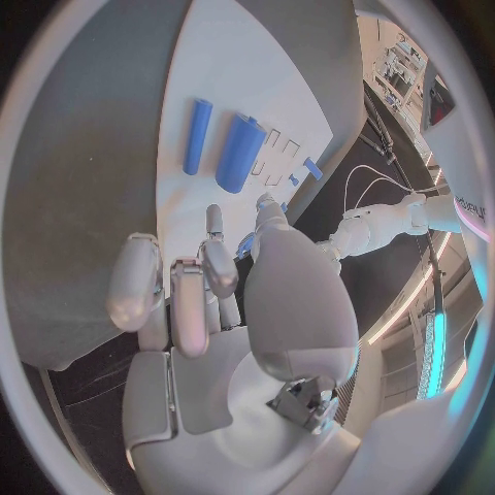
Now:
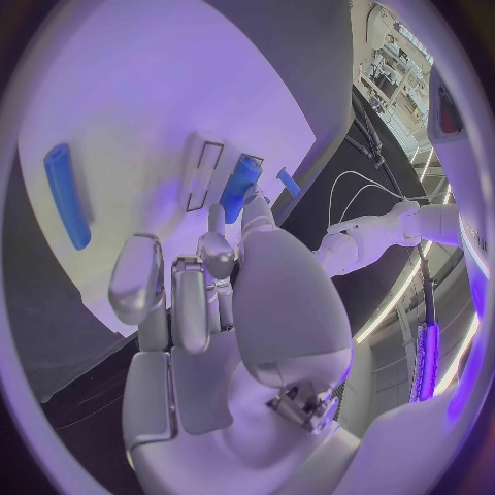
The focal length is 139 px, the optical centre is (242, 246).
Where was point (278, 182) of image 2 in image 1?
[304, 168]
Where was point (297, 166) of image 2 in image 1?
[318, 157]
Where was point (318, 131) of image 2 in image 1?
[334, 128]
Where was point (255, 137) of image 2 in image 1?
[293, 130]
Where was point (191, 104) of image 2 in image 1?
[267, 104]
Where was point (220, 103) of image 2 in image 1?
[279, 106]
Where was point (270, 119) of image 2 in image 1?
[304, 118]
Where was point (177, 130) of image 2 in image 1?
[258, 118]
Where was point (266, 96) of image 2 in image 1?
[303, 103]
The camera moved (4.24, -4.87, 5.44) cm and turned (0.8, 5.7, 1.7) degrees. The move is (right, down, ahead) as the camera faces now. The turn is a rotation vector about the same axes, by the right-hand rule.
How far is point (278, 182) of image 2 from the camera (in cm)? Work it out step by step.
Match in image 1: (304, 168)
Lens distortion: too large to triangulate
Estimated depth ≈ 25.7 cm
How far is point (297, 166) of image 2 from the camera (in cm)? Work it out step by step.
Match in image 1: (318, 157)
Lens distortion: too large to triangulate
Estimated depth ≈ 27.9 cm
